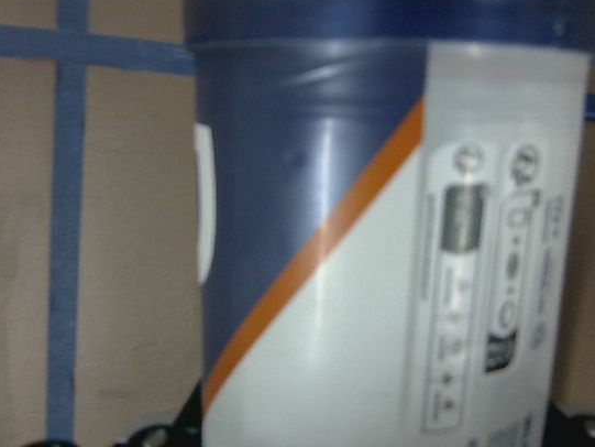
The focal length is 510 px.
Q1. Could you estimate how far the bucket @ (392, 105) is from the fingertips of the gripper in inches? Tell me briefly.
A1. 4.3 in.

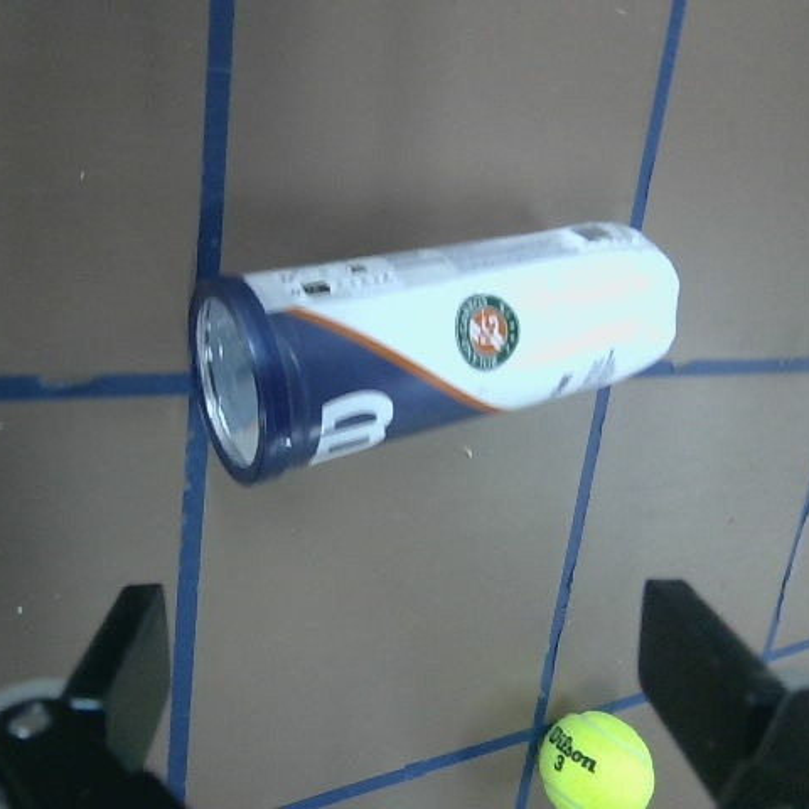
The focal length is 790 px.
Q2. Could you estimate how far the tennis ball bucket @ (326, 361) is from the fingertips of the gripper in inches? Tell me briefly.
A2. 4.9 in.

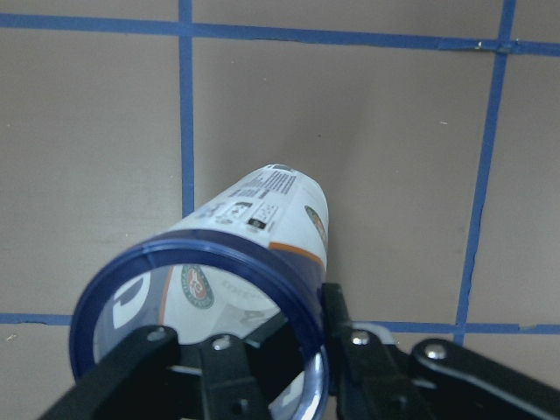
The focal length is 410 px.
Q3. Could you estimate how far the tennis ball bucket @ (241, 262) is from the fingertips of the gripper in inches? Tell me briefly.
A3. 1.9 in.

